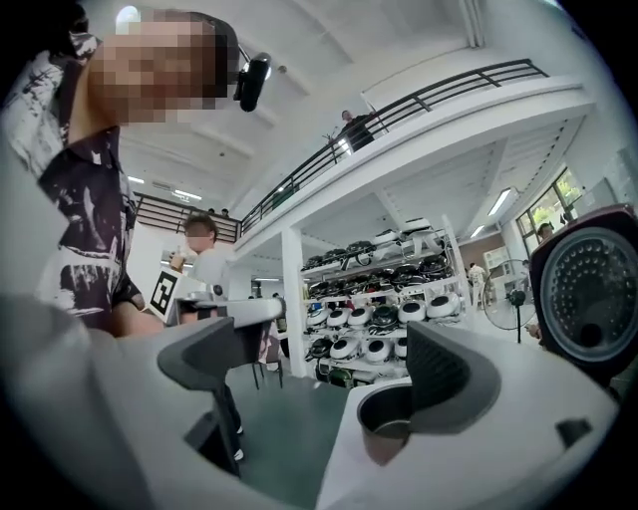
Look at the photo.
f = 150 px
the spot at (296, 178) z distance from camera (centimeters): 293.3
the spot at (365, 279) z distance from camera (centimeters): 182.5
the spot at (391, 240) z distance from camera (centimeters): 152.5
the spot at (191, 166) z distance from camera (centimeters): 435.5
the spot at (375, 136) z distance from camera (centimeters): 201.7
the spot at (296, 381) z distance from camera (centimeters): 174.9
